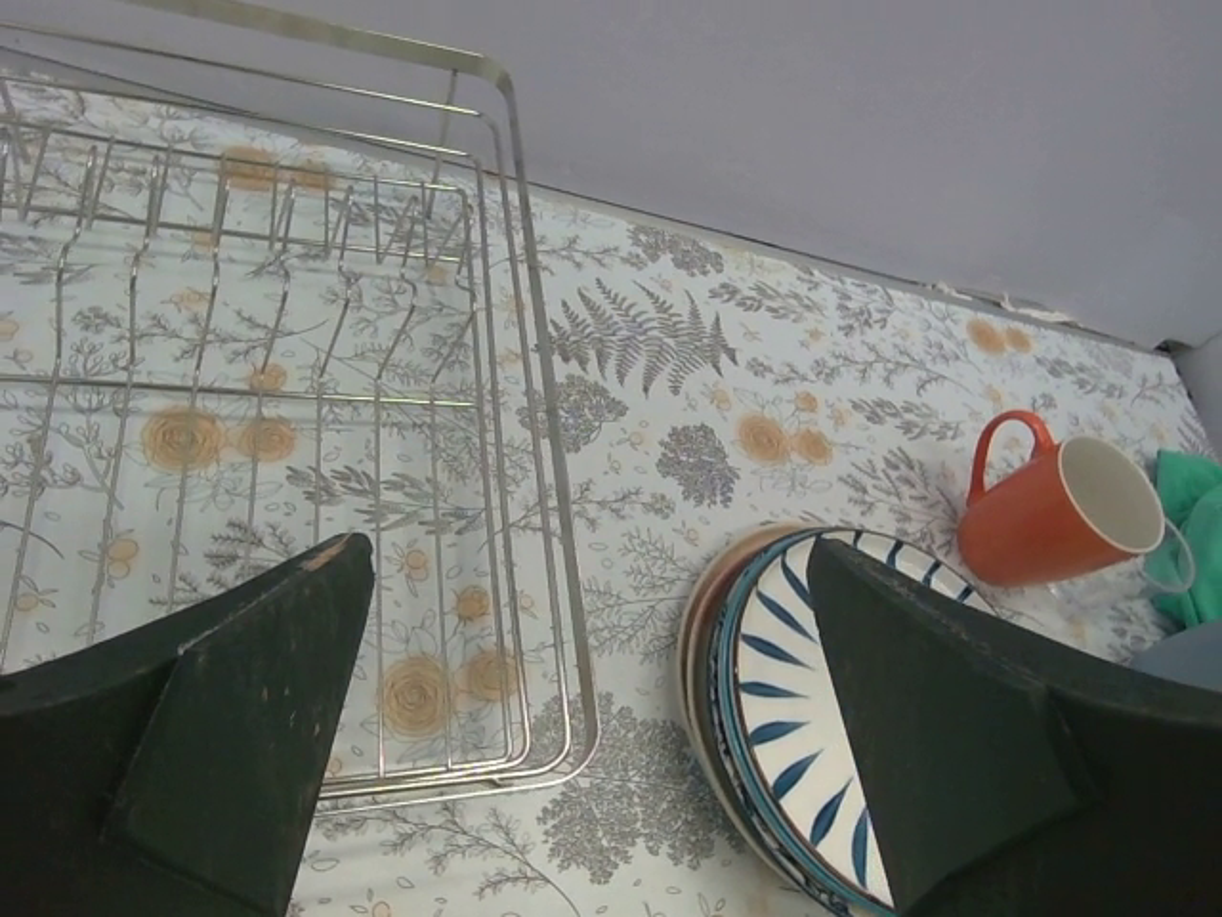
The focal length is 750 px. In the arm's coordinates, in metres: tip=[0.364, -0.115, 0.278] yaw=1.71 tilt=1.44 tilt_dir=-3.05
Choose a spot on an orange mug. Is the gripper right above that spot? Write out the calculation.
Orange mug: pixel (1051, 516)
Spot straight below the gripper: (400, 768)
Error right in the picture ≈ 0.358 m
Error up in the picture ≈ 0.153 m
Picture right, in the arm's axes = (cos(yaw), sin(yaw)) = (cos(1.71), sin(1.71)) = (-0.139, 0.990)
Picture up, in the arm's axes = (-sin(yaw), cos(yaw)) = (-0.990, -0.139)
Move = error right × picture right + error up × picture up = 0.358 × (-0.139, 0.990) + 0.153 × (-0.990, -0.139) = (-0.201, 0.333) m
Goal = tip + move = (0.364, -0.115) + (-0.201, 0.333) = (0.163, 0.218) m
Length of the move = √((-0.201)² + 0.333²) = 0.389 m
Lined up (within 0.02 m)? 0.389 ≥ 0.02, so no
